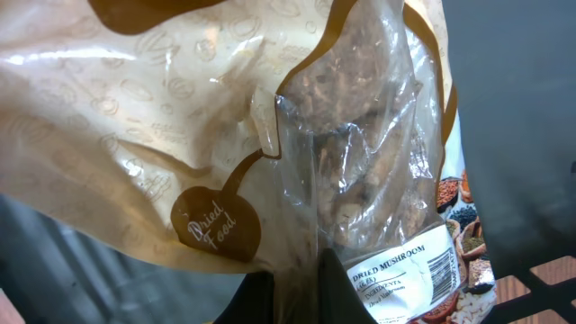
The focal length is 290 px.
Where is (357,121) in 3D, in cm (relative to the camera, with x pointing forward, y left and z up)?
(14.2, -3.3, 2.0)

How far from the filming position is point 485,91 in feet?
0.543

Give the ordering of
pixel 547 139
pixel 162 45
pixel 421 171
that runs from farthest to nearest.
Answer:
pixel 547 139 > pixel 421 171 > pixel 162 45

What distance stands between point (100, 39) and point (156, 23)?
2.4 cm

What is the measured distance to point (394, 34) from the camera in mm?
138

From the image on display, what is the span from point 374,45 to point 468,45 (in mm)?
64

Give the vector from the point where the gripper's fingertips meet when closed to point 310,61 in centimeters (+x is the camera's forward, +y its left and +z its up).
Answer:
(4.0, -1.0, 8.0)

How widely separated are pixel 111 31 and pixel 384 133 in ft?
0.430

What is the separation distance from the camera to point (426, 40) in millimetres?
144

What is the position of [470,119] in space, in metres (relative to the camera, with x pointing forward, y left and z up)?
(0.163, -0.101, 0.024)

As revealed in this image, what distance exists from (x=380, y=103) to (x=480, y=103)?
68 mm

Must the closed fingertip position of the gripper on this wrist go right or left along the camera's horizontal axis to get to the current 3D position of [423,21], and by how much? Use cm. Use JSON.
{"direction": "right", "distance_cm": 6.7}

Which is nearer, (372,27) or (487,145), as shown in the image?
(372,27)

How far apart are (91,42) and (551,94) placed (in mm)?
246

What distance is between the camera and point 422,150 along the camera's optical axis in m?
0.149

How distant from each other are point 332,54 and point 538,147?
14.3 centimetres

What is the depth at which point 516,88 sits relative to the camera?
0.170 meters

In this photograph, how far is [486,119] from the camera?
16.6 cm

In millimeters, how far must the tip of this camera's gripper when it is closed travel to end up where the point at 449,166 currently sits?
113

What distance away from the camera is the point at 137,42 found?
0.125 meters

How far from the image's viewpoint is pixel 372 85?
0.139m

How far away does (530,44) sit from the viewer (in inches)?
6.51

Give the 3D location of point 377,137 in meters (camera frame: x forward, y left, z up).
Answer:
(0.141, -0.042, 0.012)

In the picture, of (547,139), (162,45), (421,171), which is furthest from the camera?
(547,139)

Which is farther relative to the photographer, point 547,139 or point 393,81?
point 547,139

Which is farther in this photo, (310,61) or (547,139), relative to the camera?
(547,139)
